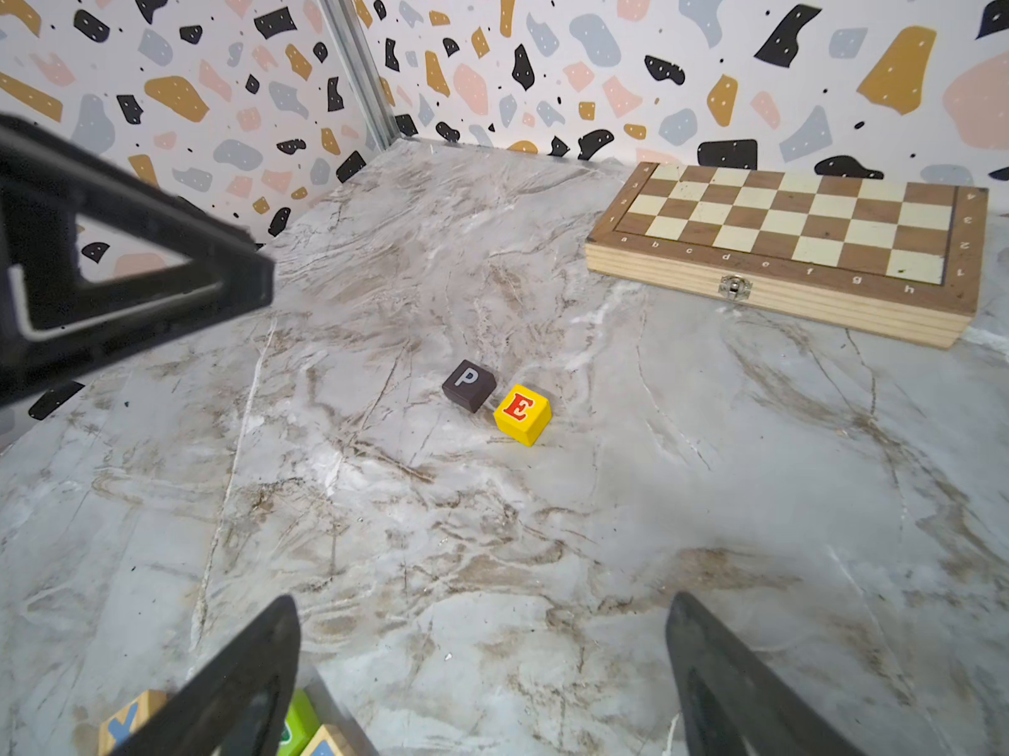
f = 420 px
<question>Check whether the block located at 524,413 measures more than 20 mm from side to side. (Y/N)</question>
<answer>Y.</answer>
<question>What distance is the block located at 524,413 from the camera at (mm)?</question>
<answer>Approximately 286 mm.</answer>
